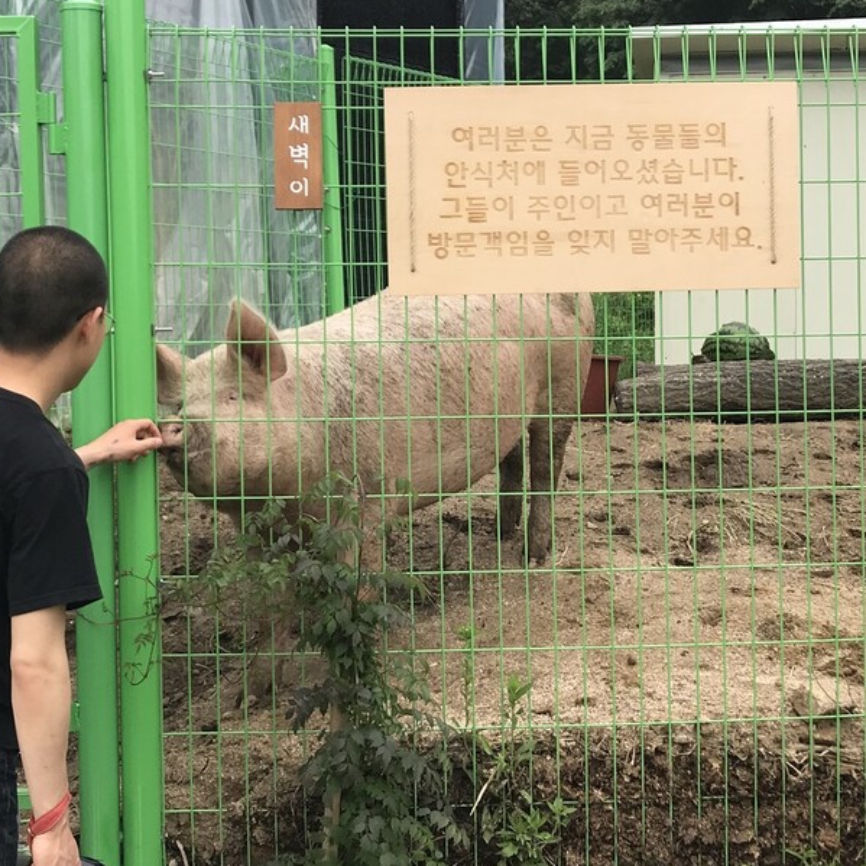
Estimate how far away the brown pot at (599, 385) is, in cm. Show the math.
Opposite edges: (608, 356), (594, 415)
Real span ~ 38.4 cm
Span in pixels = sqrt((608 - 594)**2 + (415 - 356)**2) = 61 px
Focal length ~ 1270 px
Depth = focal length * real span / span in pixels = 1270 * 38.4 / 61 = 799.5 cm
